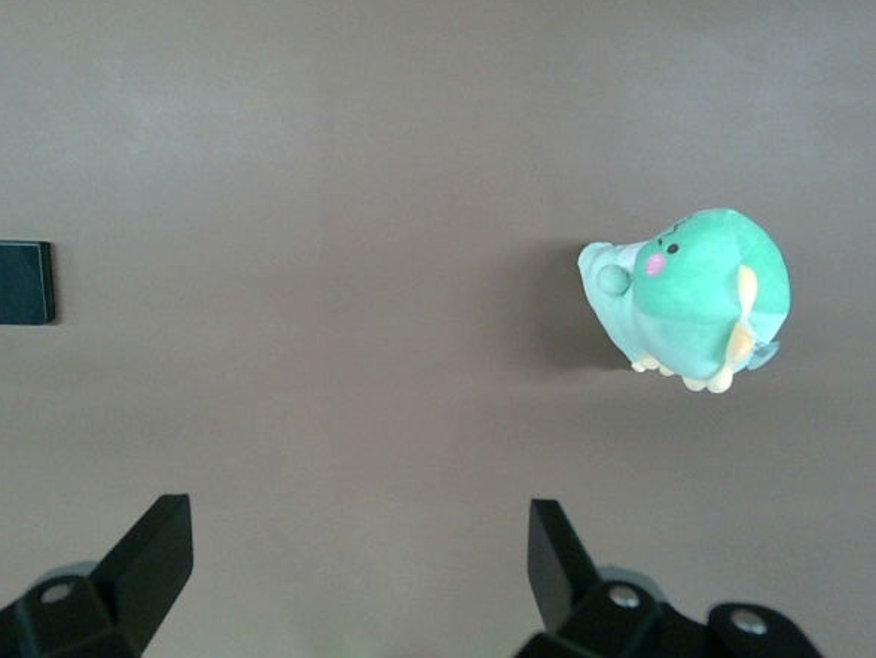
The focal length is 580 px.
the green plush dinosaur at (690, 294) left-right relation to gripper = Right.
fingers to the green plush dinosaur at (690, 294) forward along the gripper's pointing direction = 24 cm.
